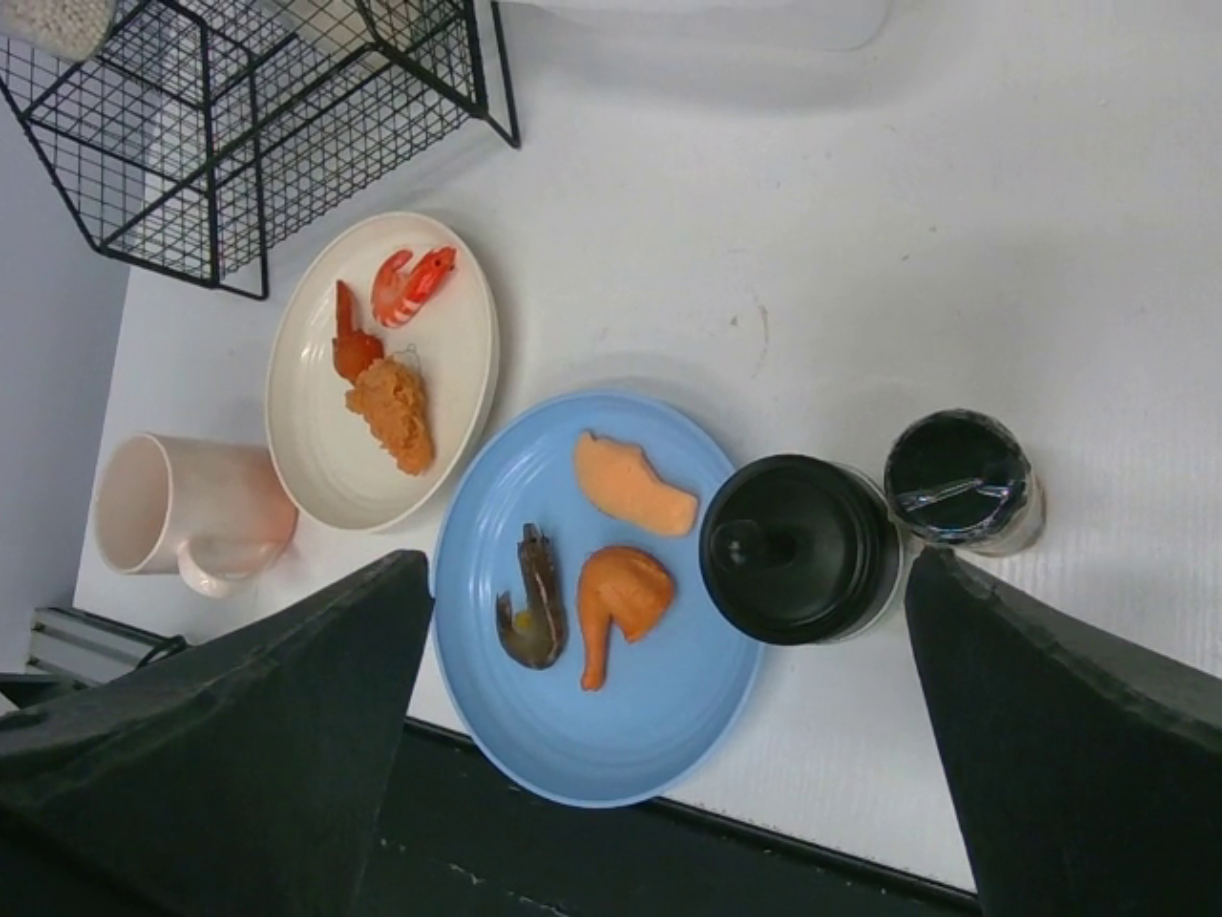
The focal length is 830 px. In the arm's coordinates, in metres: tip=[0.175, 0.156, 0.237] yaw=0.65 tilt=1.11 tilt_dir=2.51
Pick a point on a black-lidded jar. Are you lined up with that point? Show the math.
Black-lidded jar: at (800, 545)
Going straight down, the gripper lands at: (868, 575)
Gap right in the image ≈ -0.021 m
Gap up in the image ≈ 0.009 m
Image right, in the arm's axes = (cos(yaw), sin(yaw)) = (cos(0.65), sin(0.65)) = (0.796, 0.605)
Image up, in the arm's axes = (-sin(yaw), cos(yaw)) = (-0.605, 0.796)
Move = gap right * image right + gap up * image up = -0.021 * (0.796, 0.605) + 0.009 * (-0.605, 0.796) = (-0.022, -0.006) m
Target = tip + move = (0.175, 0.156) + (-0.022, -0.006) = (0.153, 0.150) m
Distance to move = sqrt((-0.022)^2 + (-0.006)^2) = 0.023 m
Lined up (within 0.02 m)? 0.023 >= 0.02, so no
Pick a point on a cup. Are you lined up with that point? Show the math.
Cup: at (193, 507)
Going straight down, the gripper lands at: (868, 575)
Gap right in the image ≈ -0.418 m
Gap up in the image ≈ 0.045 m
Image right, in the arm's axes = (cos(yaw), sin(yaw)) = (cos(0.65), sin(0.65)) = (0.796, 0.605)
Image up, in the arm's axes = (-sin(yaw), cos(yaw)) = (-0.605, 0.796)
Move = gap right * image right + gap up * image up = -0.418 * (0.796, 0.605) + 0.045 * (-0.605, 0.796) = (-0.360, -0.217) m
Target = tip + move = (0.175, 0.156) + (-0.360, -0.217) = (-0.185, -0.061) m
Distance to move = sqrt((-0.360)^2 + (-0.217)^2) = 0.420 m
Lined up (within 0.02 m)? 0.420 >= 0.02, so no
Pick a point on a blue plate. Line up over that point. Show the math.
Blue plate: at (598, 749)
Going straight down, the gripper lands at: (868, 575)
Gap right in the image ≈ -0.171 m
Gap up in the image ≈ -0.082 m
Image right, in the arm's axes = (cos(yaw), sin(yaw)) = (cos(0.65), sin(0.65)) = (0.796, 0.605)
Image up, in the arm's axes = (-sin(yaw), cos(yaw)) = (-0.605, 0.796)
Move = gap right * image right + gap up * image up = -0.171 * (0.796, 0.605) + (-0.082) * (-0.605, 0.796) = (-0.087, -0.169) m
Target = tip + move = (0.175, 0.156) + (-0.087, -0.169) = (0.088, -0.013) m
Distance to move = sqrt((-0.087)^2 + (-0.169)^2) = 0.190 m
Already lined up (within 0.02 m)? 0.190 >= 0.02, so no
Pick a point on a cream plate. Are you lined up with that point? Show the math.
Cream plate: at (350, 488)
Going straight down, the gripper lands at: (868, 575)
Gap right in the image ≈ -0.365 m
Gap up in the image ≈ 0.060 m
Image right, in the arm's axes = (cos(yaw), sin(yaw)) = (cos(0.65), sin(0.65)) = (0.796, 0.605)
Image up, in the arm's axes = (-sin(yaw), cos(yaw)) = (-0.605, 0.796)
Move = gap right * image right + gap up * image up = -0.365 * (0.796, 0.605) + 0.060 * (-0.605, 0.796) = (-0.327, -0.173) m
Target = tip + move = (0.175, 0.156) + (-0.327, -0.173) = (-0.152, -0.017) m
Distance to move = sqrt((-0.327)^2 + (-0.173)^2) = 0.370 m
Lined up (within 0.02 m)? 0.370 >= 0.02, so no
